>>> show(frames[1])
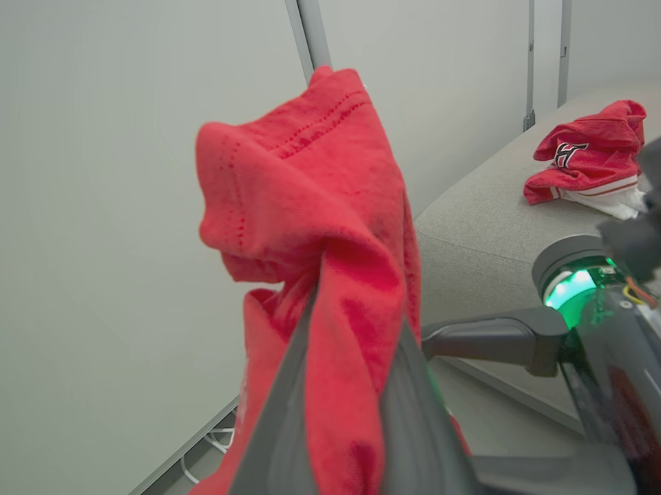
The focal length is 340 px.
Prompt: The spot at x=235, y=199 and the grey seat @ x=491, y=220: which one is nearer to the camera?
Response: the spot at x=235, y=199

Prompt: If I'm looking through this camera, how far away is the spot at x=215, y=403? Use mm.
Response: 660 millimetres

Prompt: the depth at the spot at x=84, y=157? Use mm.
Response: 449 millimetres

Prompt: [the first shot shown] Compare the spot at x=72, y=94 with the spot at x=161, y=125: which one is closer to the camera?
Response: the spot at x=72, y=94

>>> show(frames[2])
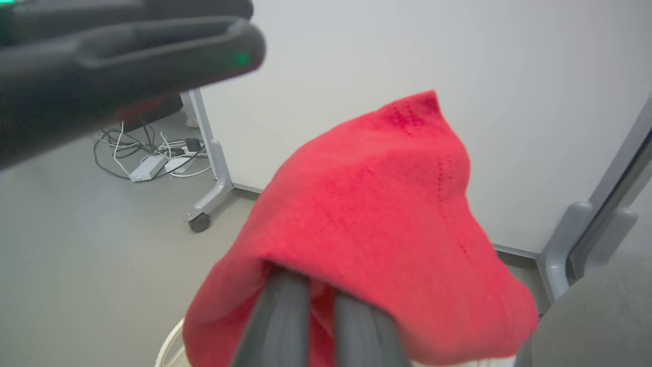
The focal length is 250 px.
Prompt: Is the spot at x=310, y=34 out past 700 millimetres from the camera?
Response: no

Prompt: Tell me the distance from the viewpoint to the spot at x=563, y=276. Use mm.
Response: 517 millimetres

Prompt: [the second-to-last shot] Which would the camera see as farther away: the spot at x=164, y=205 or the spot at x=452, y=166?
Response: the spot at x=452, y=166

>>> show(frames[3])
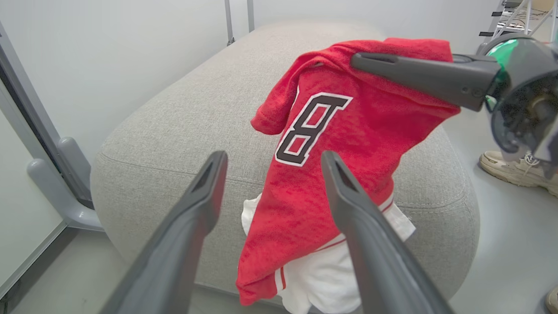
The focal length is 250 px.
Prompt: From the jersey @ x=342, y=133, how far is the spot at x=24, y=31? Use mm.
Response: 613 millimetres

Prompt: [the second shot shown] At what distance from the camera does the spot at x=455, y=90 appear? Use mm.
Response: 465 millimetres

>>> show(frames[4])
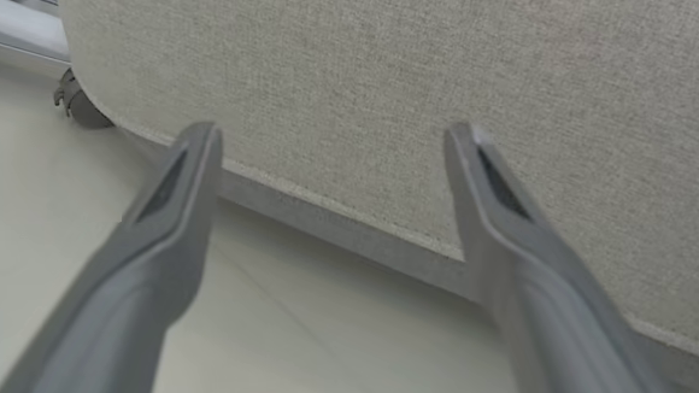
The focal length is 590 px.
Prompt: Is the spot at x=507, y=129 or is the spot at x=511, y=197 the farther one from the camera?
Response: the spot at x=507, y=129

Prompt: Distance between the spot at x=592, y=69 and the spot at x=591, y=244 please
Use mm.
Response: 96 millimetres

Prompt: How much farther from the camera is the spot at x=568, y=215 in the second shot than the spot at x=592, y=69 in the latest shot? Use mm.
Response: 269 millimetres

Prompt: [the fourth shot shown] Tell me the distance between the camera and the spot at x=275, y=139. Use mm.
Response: 319 millimetres

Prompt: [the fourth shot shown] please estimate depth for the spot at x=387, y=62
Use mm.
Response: 257 millimetres

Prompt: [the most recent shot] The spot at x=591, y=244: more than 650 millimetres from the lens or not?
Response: no

